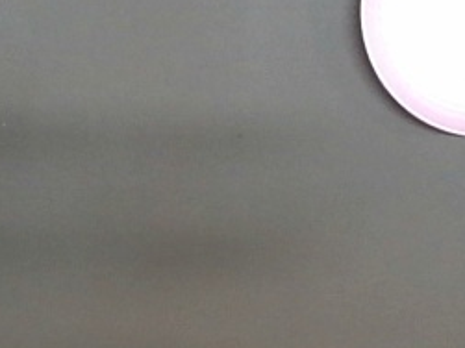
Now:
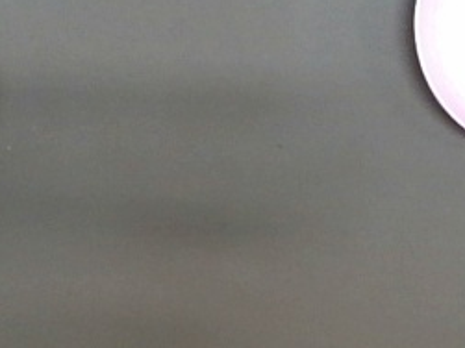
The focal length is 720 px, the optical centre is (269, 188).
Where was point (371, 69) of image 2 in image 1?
[323, 60]
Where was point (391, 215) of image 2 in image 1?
[347, 199]
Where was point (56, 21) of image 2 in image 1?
[24, 21]
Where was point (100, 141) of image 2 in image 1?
[68, 135]
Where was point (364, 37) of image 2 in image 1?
[315, 31]
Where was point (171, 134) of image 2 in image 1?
[136, 127]
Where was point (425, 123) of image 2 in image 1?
[375, 110]
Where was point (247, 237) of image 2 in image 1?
[210, 225]
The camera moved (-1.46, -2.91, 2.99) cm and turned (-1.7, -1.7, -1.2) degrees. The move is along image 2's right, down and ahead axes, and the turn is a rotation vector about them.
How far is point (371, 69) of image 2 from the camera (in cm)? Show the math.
In image 1: (323, 60)
Lens distortion: small
With the camera's turn undone = (323, 60) rotated by (1.7, 1.7, 1.2) degrees = (348, 39)
Shift in y = 39 - 69 = -30 px
Pixels from centre = 39 - 188 = -149 px
Depth = (focal length * move down - pixels from centre * move ahead) / shift = (720 * (-2.91) - (-149) * 2.99) / (-30) = (-2095.2 - (-445.51)) / (-30) = -1649.69 / (-30) = 55.0 cm
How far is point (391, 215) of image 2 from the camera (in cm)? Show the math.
In image 1: (347, 199)
Lens distortion: small
With the camera's turn undone = (347, 199) rotated by (1.7, 1.7, 1.2) degrees = (369, 179)
Shift in y = 179 - 215 = -36 px
Pixels from centre = 179 - 188 = -9 px
Depth = (focal length * move down - pixels from centre * move ahead) / shift = (720 * (-2.91) - (-9) * 2.99) / (-36) = (-2095.2 - (-26.91)) / (-36) = -2068.29 / (-36) = 57.5 cm
